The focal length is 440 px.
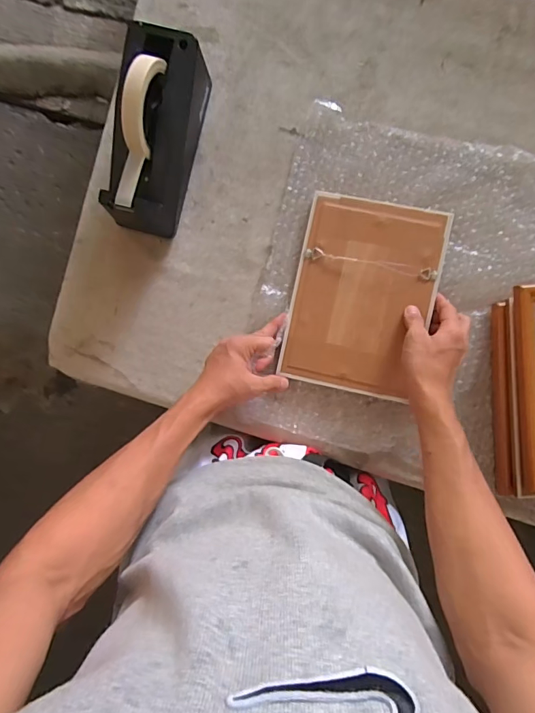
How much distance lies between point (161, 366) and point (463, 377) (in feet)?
1.232

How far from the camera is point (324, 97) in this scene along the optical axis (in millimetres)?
542

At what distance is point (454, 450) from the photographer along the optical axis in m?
0.409

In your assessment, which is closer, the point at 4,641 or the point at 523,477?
the point at 4,641

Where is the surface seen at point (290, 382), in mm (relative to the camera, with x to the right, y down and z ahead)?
(29, 32, 555)

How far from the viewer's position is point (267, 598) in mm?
242

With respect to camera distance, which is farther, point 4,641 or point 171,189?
point 171,189

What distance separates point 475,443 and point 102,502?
1.407ft

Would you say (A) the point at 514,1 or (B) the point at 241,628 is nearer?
(B) the point at 241,628

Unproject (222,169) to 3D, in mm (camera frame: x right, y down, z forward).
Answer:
(-57, -238, 557)

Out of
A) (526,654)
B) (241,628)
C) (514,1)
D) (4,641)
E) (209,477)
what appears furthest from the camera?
(514,1)

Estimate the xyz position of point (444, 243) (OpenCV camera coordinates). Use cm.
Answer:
(21.0, -13.4, 52.0)

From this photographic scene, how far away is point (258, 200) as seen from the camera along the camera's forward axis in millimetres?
554

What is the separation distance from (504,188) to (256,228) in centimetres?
30.2

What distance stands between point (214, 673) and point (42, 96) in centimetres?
160.4

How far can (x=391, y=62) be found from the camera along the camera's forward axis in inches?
20.96

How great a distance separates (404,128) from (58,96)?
1.232 m

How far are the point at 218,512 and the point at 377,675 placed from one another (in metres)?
0.204

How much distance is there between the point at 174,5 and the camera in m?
0.554

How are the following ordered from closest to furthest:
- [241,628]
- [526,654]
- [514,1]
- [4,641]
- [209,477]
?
[241,628] → [4,641] → [526,654] → [209,477] → [514,1]

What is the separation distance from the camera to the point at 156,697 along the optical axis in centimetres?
17.0

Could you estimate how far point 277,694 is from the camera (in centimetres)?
17.7

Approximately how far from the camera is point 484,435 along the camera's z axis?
1.769 ft
